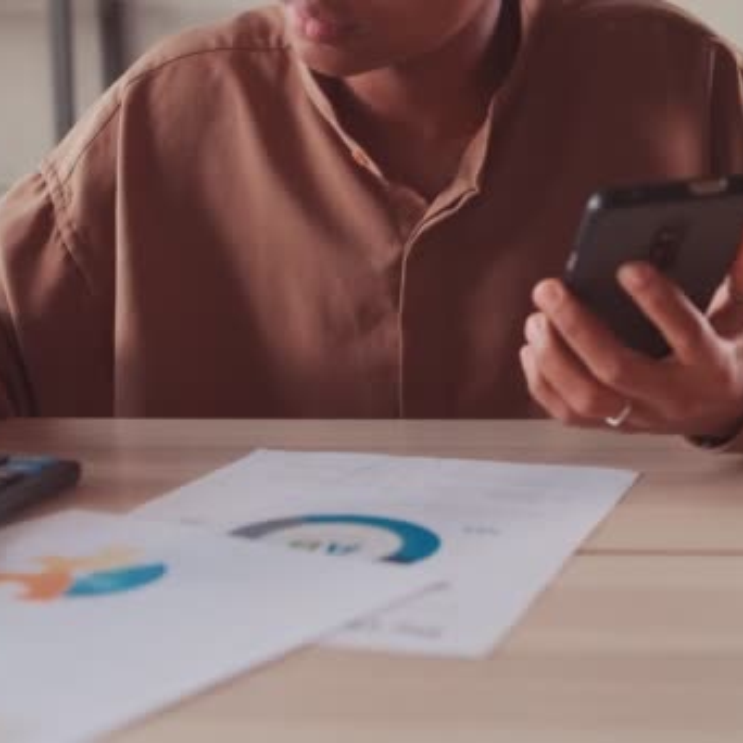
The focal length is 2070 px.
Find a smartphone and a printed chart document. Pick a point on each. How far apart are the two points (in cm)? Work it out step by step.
Smartphone: at (661, 242), depth: about 102.2 cm
Printed chart document: at (413, 531), depth: about 100.1 cm
Gap in the image plane: about 18.7 cm
Depth gap = 102.2 - 100.1 = 2.1 cm
Straight-line distance = sqrt(gap in the image plane^2 + depth gap^2) = sqrt(18.7^2 + 2.1^2) = 18.8 cm
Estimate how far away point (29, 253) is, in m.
1.520
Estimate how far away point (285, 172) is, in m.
1.528
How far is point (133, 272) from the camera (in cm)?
152.8
